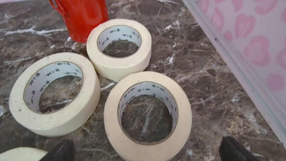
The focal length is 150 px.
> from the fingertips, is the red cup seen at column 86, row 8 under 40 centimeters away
yes
